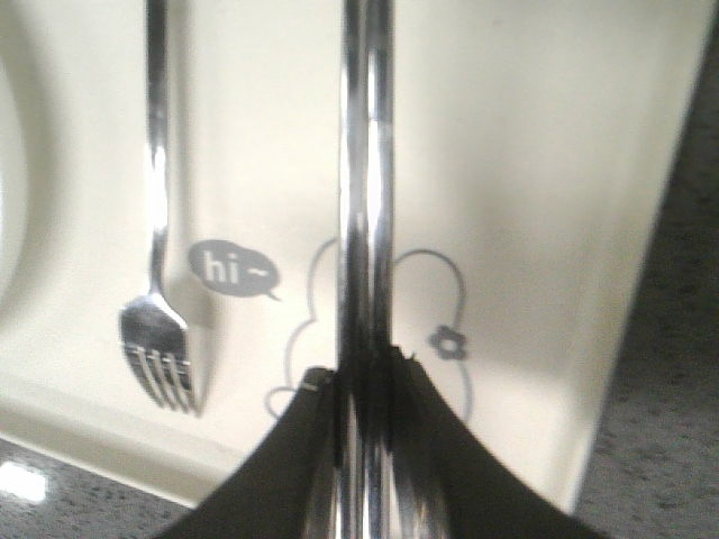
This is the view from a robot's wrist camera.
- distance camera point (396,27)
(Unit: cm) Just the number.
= 15.0
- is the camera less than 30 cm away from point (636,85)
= Yes.
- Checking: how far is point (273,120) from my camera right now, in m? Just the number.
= 0.165
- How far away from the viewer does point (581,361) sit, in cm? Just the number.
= 15.5
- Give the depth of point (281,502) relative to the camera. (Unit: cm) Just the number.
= 6.8
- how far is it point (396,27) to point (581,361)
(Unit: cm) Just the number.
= 10.5
